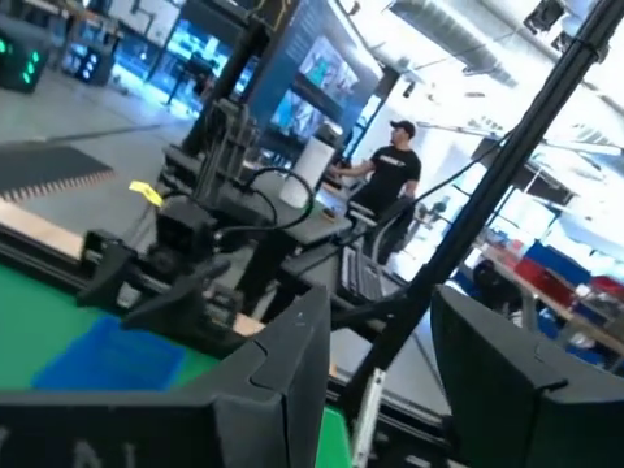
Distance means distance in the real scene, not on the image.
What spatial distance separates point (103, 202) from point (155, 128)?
8.359 ft

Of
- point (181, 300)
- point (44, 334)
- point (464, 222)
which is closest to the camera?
point (181, 300)

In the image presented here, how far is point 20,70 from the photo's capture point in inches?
150.23

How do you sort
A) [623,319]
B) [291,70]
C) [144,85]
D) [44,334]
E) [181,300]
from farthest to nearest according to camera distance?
[144,85] → [623,319] → [291,70] → [44,334] → [181,300]

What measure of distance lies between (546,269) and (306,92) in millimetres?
2730

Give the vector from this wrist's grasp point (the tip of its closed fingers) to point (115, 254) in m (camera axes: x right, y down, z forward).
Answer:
(-0.210, 0.000, 0.317)

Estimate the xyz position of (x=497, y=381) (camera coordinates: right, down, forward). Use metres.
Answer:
(0.031, 0.025, 0.067)

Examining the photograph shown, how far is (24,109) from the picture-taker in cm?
359.0

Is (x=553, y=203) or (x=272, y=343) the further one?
(x=553, y=203)

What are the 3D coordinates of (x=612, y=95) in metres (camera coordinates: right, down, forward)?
(2.755, -1.269, 3.649)

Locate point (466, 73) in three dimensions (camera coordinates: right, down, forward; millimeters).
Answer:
(1586, -1650, 4226)

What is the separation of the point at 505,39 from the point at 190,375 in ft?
13.575

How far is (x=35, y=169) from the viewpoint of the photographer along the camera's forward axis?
9.088 ft

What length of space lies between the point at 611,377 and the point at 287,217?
1040 mm

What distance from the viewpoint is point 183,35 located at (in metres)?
4.999

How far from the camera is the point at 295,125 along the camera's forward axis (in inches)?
46.48

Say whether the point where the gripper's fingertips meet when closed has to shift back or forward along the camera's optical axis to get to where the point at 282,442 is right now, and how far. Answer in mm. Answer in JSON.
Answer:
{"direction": "back", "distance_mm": 48}

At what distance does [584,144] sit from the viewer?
4003 millimetres

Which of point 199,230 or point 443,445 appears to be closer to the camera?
point 199,230

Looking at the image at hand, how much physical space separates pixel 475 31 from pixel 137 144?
3420 millimetres

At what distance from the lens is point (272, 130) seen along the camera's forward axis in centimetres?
110.5

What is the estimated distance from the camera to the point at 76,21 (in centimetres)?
474.2

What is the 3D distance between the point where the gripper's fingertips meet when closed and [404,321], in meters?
0.564

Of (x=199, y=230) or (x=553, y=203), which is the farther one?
(x=553, y=203)

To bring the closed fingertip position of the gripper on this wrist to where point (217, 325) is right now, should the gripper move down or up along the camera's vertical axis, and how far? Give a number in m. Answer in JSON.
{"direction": "down", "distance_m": 0.076}

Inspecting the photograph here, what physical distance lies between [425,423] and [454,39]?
3.923 m

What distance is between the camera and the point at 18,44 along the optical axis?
372.5 cm
